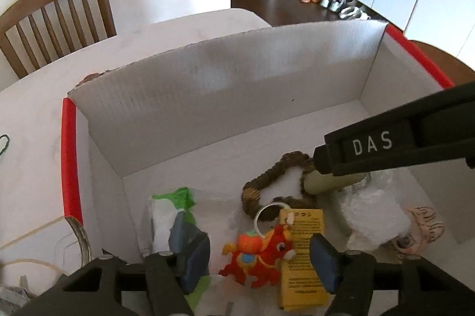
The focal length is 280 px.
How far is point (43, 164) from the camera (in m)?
0.244
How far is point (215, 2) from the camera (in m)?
1.066
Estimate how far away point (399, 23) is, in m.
1.556
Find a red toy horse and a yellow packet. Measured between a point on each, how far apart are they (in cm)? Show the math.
Red toy horse: pixel (255, 254), depth ~ 17.5 cm
Yellow packet: pixel (300, 288), depth ~ 17.1 cm
Difference across the image ~ 3.7 cm
Depth difference = 17.5 - 17.1 = 0.4 cm
Straight-line distance = sqrt(difference across the image**2 + depth difference**2) = sqrt(3.7**2 + 0.4**2) = 3.7 cm
